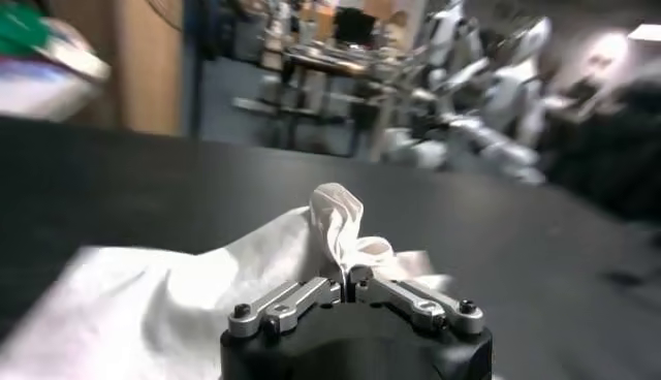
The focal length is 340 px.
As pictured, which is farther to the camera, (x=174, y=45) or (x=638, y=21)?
(x=638, y=21)

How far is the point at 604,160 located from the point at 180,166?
2335mm

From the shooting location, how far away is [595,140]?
202.6 cm

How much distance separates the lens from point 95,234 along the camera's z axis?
34.2 cm

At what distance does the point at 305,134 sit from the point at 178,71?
5.048 feet

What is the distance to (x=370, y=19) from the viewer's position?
3765mm

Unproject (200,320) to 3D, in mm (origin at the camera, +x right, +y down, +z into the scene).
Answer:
(-100, 99, 259)

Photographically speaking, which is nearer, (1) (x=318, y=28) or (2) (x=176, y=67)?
(2) (x=176, y=67)

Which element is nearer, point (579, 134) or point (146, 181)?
point (146, 181)

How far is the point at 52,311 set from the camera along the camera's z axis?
0.259 meters

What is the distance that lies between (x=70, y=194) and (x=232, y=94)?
3.748 m

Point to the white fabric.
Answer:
(340,219)

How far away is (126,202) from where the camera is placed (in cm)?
39.8

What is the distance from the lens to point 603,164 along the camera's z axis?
1.961 m

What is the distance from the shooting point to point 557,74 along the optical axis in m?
6.361

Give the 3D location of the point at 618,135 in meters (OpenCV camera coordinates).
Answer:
(1.642, -0.317, 1.922)

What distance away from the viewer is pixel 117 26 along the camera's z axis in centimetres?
83.7

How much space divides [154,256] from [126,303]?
62mm
